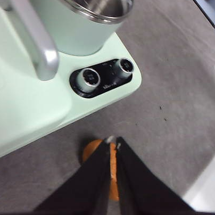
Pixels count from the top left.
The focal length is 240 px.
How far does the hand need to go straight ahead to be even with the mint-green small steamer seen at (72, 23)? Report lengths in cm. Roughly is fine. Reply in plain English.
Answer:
The approach depth from the fingertips to the mint-green small steamer seen at (72, 23) is about 23 centimetres.
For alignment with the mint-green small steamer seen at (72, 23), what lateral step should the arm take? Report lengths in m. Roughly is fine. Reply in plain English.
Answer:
Laterally, the mint-green small steamer seen at (72, 23) lies away from the gripper tips by 0.06 metres to the left.
